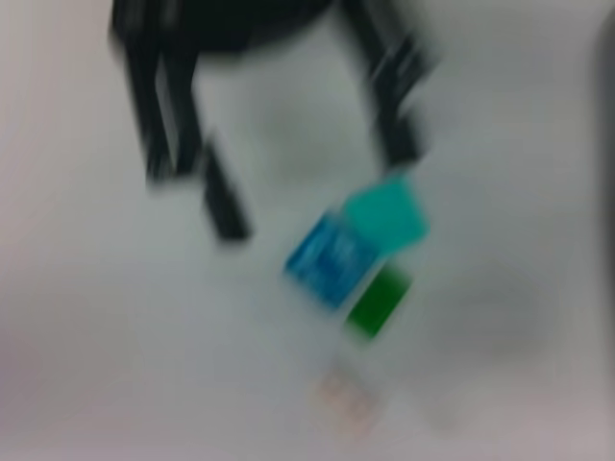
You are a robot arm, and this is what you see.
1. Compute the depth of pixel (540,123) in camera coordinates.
~12 inches.
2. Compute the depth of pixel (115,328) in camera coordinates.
~11 inches.
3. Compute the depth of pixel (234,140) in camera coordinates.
~12 inches.
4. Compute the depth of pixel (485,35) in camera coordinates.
~12 inches.
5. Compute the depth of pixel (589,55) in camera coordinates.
~12 inches.
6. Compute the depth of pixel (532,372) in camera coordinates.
~11 inches.
